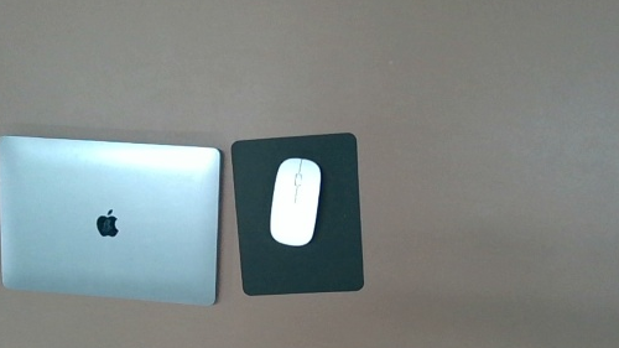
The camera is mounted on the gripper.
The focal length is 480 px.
After rotating the frame by 180°, which direction from the white mouse at pixel (296,191), right or left, would you look to find the laptop at pixel (109,219)?
a) left b) right
b) right
Does moving the laptop at pixel (109,219) rightward, as the camera sees it, eat into the gap between it and the white mouse at pixel (296,191)?
a) yes b) no
a) yes
Which item needs only a narrow doorway for the arm to carry it through, the white mouse at pixel (296,191) or the laptop at pixel (109,219)?
a) the laptop b) the white mouse
b) the white mouse
A snug case is made for the white mouse at pixel (296,191) and another for the laptop at pixel (109,219). Which case should the gripper reach for to store the white mouse at pixel (296,191), the smaller box or the bigger box?
a) the bigger box b) the smaller box
b) the smaller box
